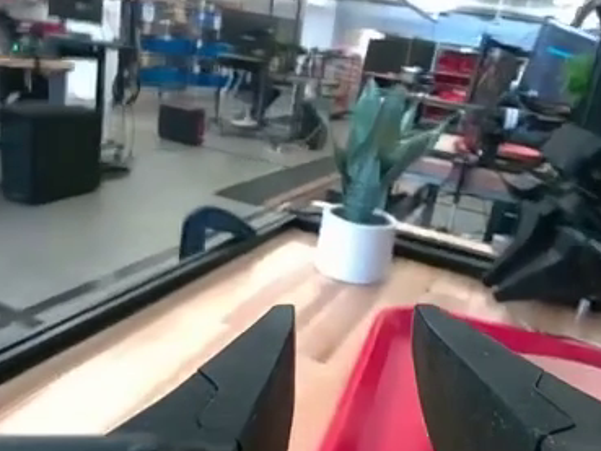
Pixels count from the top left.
Pixel [463, 261] is how far from the camera? Roughly is fine.
It's roughly 0.8 m from the lens.

If I'm looking through this camera, how far away is pixel [256, 118]? Roughly is fine.
Roughly 6.0 m.

Depth of pixel [505, 20] minus depth of pixel [533, 288]? Roughly is fine.
That's about 4.6 m.

Who is nearer to the camera, pixel [129, 215] or pixel [219, 139]?
Pixel [129, 215] sits closer.

Camera-to-pixel [342, 303] range? Roughly is fine.
0.6 m, roughly.

